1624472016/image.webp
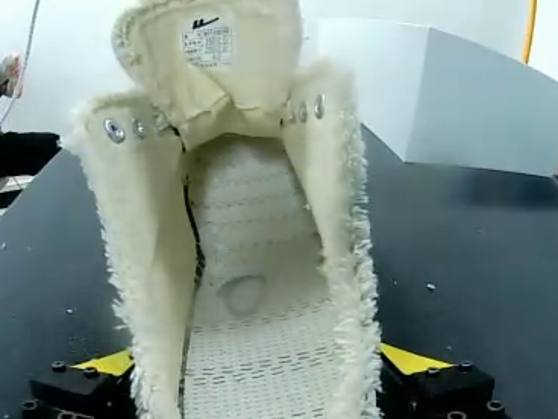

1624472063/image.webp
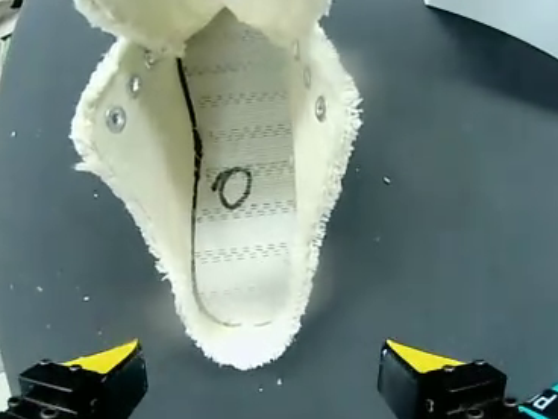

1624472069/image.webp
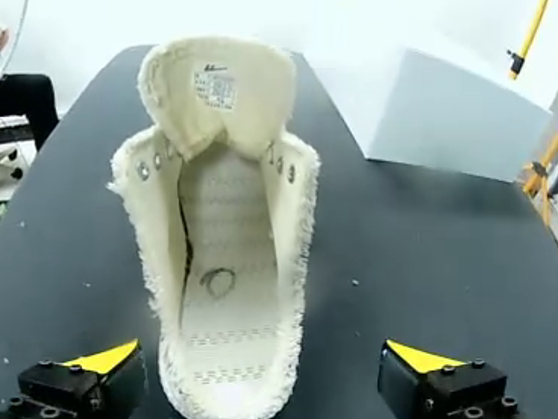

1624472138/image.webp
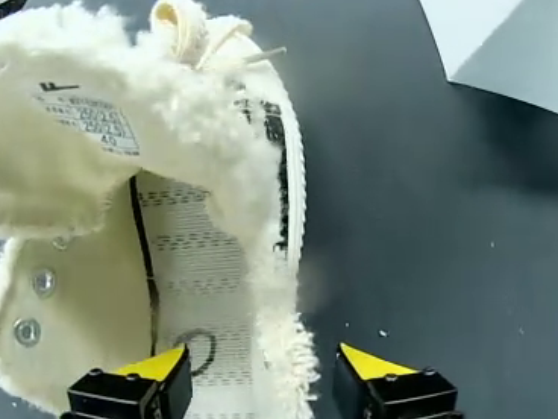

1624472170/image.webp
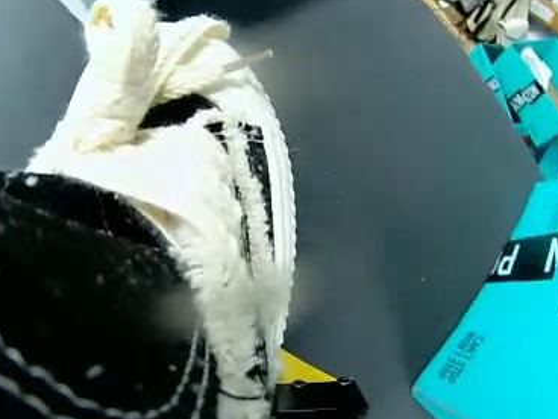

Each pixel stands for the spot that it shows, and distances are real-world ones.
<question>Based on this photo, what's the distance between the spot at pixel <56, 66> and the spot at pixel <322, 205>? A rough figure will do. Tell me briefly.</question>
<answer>About 240 millimeters.</answer>
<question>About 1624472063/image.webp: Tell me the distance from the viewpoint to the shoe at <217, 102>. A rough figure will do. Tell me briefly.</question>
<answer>I'd say 190 millimeters.</answer>
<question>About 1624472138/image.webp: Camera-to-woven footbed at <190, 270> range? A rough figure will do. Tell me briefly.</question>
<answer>153 millimeters or so.</answer>
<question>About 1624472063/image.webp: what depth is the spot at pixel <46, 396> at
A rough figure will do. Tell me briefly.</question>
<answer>Close to 56 millimeters.</answer>
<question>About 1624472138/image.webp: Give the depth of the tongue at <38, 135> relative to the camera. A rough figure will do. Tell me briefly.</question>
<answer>It's 64 millimeters away.</answer>
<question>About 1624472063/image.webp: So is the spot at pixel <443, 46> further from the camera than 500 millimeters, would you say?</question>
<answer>Nope.</answer>
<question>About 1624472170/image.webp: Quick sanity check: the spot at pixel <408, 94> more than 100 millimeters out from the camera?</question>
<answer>Yep.</answer>
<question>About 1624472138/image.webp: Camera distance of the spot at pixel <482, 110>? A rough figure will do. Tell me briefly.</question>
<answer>Somewhere near 192 millimeters.</answer>
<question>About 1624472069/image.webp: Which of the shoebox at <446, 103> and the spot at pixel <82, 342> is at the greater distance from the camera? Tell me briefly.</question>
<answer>The shoebox at <446, 103> sits farther back.</answer>
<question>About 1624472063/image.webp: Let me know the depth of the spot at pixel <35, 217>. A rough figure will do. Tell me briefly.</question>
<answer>182 millimeters or so.</answer>
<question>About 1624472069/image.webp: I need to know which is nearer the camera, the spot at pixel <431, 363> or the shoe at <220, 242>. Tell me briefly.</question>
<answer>The spot at pixel <431, 363> is nearer.</answer>
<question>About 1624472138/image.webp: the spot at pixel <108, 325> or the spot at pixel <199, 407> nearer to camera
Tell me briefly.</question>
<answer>It's the spot at pixel <108, 325>.</answer>
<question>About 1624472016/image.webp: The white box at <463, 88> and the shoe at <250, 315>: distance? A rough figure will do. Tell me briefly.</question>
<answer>Looks like 298 millimeters.</answer>
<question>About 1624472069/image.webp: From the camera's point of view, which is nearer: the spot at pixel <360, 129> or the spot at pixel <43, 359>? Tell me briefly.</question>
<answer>The spot at pixel <43, 359>, it seems.</answer>
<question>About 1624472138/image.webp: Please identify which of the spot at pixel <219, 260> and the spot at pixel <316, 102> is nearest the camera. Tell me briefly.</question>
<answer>The spot at pixel <219, 260> sits closer.</answer>
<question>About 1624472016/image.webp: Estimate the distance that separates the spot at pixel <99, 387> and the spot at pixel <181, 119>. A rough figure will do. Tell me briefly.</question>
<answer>approx 131 millimeters</answer>
